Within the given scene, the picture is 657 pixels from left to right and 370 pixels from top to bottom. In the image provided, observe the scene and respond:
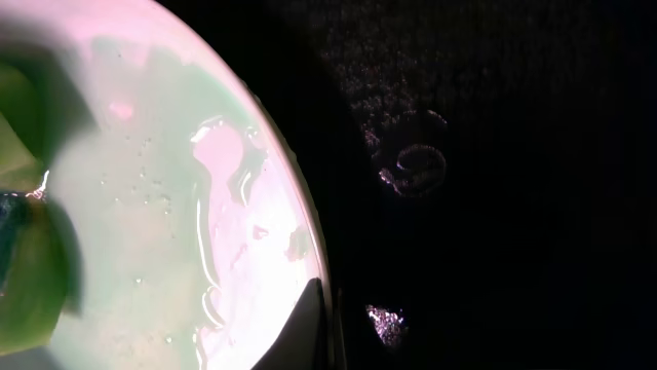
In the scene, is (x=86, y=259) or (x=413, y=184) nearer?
(x=413, y=184)

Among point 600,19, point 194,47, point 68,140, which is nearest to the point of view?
point 600,19

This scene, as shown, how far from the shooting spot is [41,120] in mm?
131

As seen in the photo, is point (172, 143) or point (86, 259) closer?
point (172, 143)

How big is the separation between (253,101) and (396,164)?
0.044m

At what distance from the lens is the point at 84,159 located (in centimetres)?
12.9

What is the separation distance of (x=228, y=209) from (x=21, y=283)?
0.316 feet

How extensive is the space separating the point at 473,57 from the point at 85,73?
0.128 meters

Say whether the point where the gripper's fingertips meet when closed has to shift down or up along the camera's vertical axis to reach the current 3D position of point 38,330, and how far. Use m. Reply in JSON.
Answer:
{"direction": "down", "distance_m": 0.026}

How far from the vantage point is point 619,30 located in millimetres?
69

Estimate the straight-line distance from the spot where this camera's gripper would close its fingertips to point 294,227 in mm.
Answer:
24

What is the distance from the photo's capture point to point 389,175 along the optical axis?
0.302 feet

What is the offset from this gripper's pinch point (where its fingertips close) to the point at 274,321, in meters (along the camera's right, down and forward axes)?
(-0.016, 0.010, 0.014)

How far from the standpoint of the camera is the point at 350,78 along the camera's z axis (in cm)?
9.0

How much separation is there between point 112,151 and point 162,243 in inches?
1.54

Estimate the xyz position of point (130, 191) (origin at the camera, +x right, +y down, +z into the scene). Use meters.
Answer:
(-0.073, 0.003, 0.123)

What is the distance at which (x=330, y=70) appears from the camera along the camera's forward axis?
92 millimetres

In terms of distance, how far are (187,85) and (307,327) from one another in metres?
0.081

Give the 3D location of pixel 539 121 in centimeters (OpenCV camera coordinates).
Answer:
(5.0, -1.5, 7.8)

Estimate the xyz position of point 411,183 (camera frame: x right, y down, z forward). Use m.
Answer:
(0.023, 0.000, 0.091)

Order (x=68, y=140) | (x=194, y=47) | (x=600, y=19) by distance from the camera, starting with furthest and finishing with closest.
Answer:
(x=68, y=140)
(x=194, y=47)
(x=600, y=19)

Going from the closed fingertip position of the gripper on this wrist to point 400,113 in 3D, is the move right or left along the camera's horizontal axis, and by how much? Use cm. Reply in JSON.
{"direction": "right", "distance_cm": 2.0}

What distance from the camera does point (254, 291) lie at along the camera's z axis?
11.1 cm

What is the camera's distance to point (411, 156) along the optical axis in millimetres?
89

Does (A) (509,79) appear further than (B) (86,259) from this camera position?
No

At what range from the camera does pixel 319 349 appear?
6.4 cm
